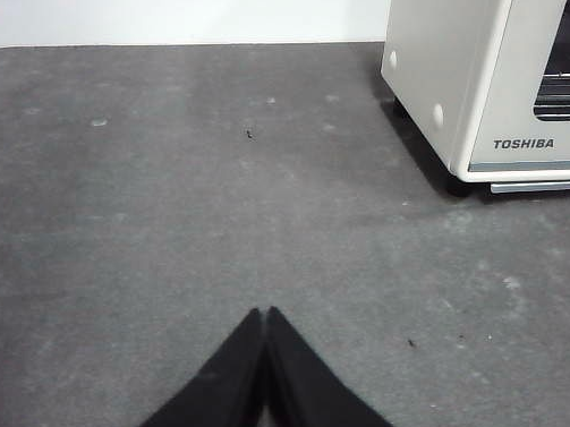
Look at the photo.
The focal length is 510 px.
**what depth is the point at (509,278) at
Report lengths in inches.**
In camera coordinates, the point at (509,278) has a depth of 12.8 in.

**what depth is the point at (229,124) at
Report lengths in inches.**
In camera coordinates, the point at (229,124) has a depth of 19.6 in.

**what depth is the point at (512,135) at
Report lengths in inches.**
In camera coordinates, the point at (512,135) has a depth of 13.8 in.

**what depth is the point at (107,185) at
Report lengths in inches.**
In camera coordinates, the point at (107,185) has a depth of 15.7 in.

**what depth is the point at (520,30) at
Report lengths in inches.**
In camera coordinates, the point at (520,30) has a depth of 12.0 in.

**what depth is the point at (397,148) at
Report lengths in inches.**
In camera coordinates, the point at (397,148) has a depth of 18.2 in.

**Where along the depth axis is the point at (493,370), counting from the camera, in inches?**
The range from the camera to the point at (493,370) is 10.5 in.

